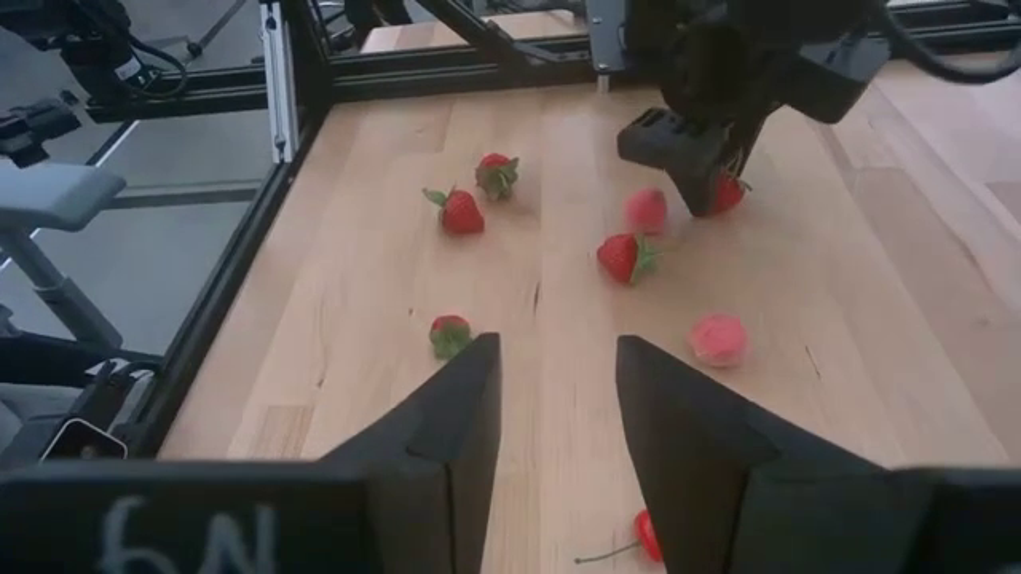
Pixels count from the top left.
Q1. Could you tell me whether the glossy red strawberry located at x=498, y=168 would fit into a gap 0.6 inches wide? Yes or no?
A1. no

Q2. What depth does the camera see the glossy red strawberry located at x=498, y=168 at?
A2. 16.5 inches

